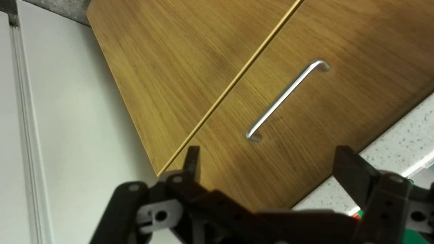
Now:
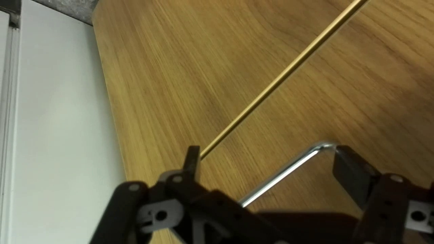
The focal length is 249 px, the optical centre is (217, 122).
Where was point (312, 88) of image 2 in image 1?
[303, 29]
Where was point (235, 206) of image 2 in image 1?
on the gripper
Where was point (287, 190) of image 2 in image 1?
[292, 110]
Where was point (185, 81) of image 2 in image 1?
[192, 49]
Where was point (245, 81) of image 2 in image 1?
[248, 36]
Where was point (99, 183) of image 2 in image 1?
[115, 156]
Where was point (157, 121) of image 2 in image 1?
[168, 88]
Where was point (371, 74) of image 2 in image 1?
[347, 10]
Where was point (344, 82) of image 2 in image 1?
[328, 20]
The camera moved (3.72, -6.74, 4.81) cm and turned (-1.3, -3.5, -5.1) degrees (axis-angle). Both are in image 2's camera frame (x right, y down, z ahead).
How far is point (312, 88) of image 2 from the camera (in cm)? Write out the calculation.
In image 1: (303, 29)
Lens distortion: small
Without the rotation = (303, 29) rotated by (1.3, 3.5, 5.1) degrees = (330, 29)
Parallax in y = 29 − 88 = -59 px
Pixels from centre = 29 − 122 = -93 px
Depth = (focal length × move down − pixels from centre × move ahead) ÷ parallax = (249 × (-6.74) − (-93) × 4.81) ÷ (-59) = (-1678.26 − (-447.33)) ÷ (-59) = -1230.93 ÷ (-59) = 20.9 cm
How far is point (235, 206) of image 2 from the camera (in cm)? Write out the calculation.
In image 1: it moves with the camera, so can't triangulate
Depth by eye ≈ 9.1 cm
